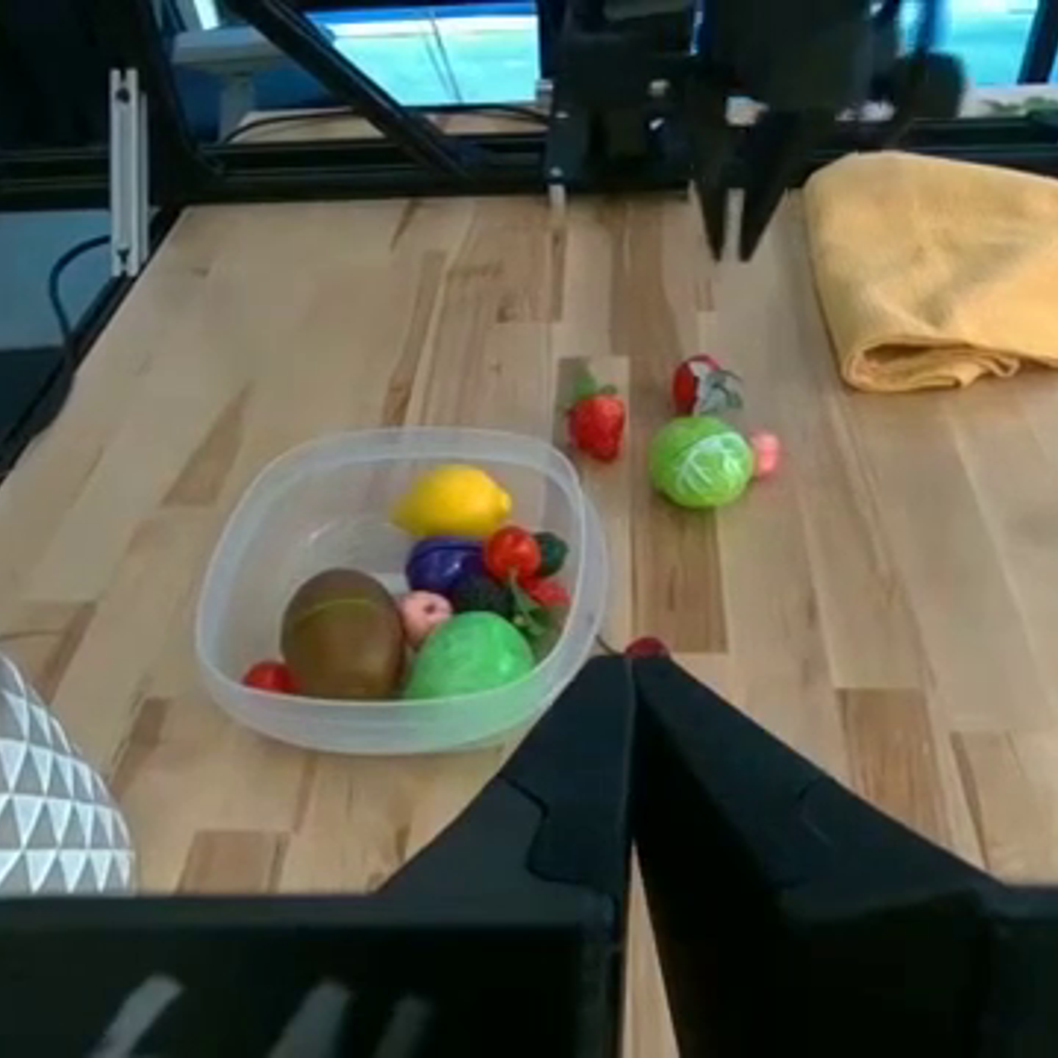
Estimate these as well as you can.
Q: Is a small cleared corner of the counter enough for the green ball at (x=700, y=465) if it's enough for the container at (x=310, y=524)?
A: yes
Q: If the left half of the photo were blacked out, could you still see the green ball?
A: yes
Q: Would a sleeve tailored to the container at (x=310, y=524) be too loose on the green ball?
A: yes
